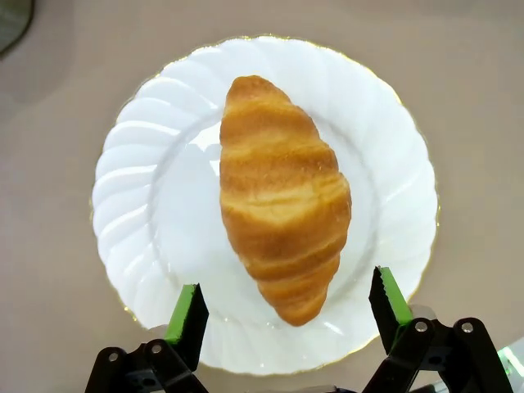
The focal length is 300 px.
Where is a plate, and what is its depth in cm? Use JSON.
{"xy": [132, 205], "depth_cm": 17.9}
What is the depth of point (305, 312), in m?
0.168
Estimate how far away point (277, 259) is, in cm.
14.4
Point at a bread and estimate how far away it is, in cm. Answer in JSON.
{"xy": [282, 197], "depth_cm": 13.8}
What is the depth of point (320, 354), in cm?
19.5
